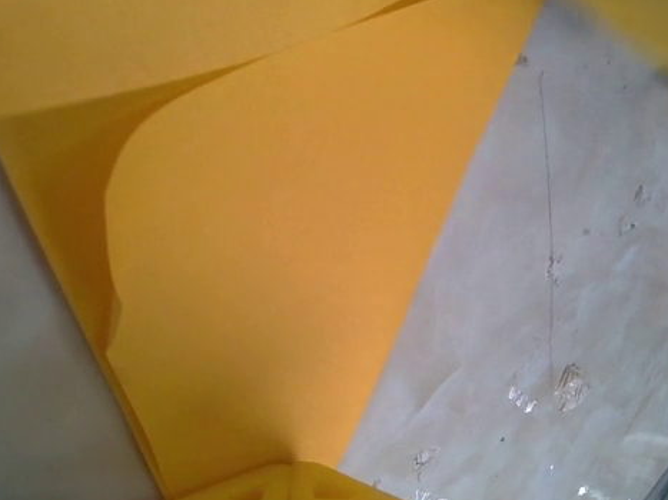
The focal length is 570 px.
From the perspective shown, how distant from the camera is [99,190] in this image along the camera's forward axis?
61 millimetres

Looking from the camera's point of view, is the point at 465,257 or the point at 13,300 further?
the point at 465,257

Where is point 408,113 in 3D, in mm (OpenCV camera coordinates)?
(12, -22, 94)

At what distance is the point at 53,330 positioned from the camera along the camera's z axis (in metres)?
0.061

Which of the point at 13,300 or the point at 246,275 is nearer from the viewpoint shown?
the point at 13,300

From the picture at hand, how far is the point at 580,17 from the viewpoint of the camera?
123 mm

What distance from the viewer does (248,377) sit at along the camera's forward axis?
80 mm

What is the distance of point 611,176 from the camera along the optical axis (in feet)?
0.490

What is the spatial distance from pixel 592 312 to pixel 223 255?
12.3 centimetres

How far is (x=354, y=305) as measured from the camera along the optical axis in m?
0.094

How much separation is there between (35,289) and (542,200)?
10.6 cm

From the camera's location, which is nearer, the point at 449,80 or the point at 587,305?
the point at 449,80

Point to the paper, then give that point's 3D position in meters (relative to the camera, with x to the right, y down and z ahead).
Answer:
(292, 225), at (-0.006, -0.004, 0.081)

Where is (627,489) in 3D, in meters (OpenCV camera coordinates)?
(0.114, 0.093, 0.222)

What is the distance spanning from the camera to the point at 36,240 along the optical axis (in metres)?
0.058

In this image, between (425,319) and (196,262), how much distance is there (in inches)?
2.05

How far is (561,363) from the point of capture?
15.5 cm
